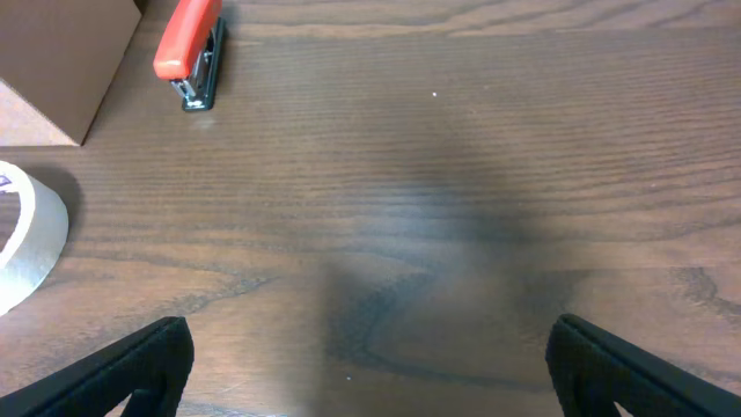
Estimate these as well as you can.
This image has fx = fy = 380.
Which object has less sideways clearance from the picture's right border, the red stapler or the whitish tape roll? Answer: The red stapler
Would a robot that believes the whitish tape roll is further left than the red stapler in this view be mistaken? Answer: No
